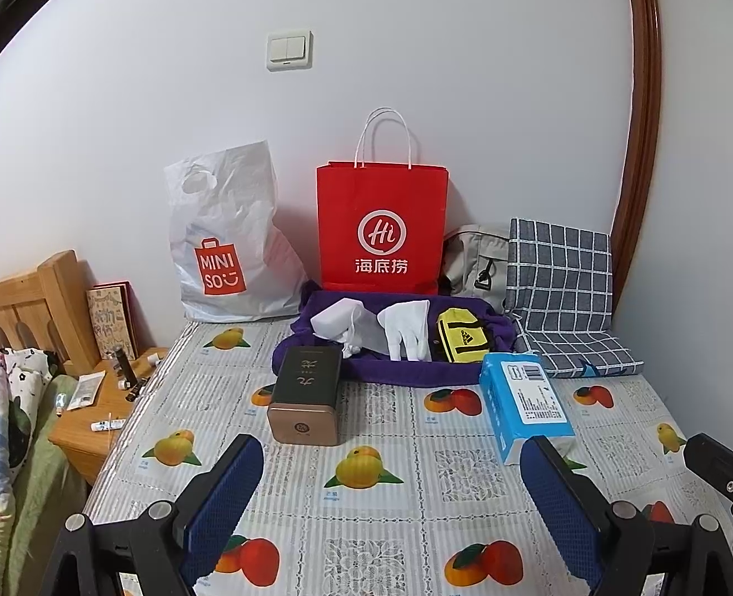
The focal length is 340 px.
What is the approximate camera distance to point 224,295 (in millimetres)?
567

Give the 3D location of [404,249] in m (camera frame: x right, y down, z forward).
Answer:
(0.068, -0.090, 0.619)

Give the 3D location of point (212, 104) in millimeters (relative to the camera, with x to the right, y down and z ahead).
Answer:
(-329, -421, 590)

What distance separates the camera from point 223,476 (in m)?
0.080

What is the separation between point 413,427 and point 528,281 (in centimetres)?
34.6

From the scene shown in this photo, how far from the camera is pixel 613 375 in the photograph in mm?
491

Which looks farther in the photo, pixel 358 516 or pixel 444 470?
pixel 444 470

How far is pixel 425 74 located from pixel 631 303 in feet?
2.369

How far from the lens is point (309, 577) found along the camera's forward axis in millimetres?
238

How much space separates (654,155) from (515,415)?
0.740 metres

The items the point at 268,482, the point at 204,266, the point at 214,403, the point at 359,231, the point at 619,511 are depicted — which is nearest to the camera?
the point at 619,511

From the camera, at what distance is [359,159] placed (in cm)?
65.9

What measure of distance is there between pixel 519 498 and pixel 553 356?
278 millimetres

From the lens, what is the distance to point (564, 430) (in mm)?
332

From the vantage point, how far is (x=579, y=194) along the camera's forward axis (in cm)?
67.7

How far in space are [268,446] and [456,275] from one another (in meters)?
0.472

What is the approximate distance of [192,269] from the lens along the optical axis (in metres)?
0.562

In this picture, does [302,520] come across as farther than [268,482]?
No

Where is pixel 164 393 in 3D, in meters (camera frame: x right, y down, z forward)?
(-0.317, 0.136, 0.449)

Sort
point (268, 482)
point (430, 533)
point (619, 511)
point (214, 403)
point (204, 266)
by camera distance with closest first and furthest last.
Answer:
point (619, 511) < point (430, 533) < point (268, 482) < point (214, 403) < point (204, 266)

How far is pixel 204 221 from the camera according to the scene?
499 millimetres

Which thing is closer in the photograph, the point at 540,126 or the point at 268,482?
the point at 268,482

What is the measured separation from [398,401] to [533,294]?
1.077 ft
